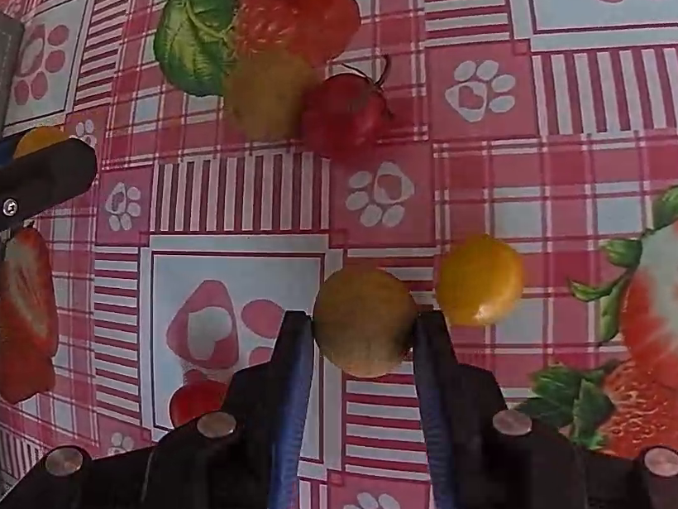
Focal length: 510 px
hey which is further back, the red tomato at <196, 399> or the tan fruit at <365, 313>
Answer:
red tomato
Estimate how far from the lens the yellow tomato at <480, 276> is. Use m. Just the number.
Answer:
0.116
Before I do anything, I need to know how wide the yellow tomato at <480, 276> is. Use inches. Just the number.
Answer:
0.8
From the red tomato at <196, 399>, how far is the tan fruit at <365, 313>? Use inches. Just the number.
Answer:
2.6
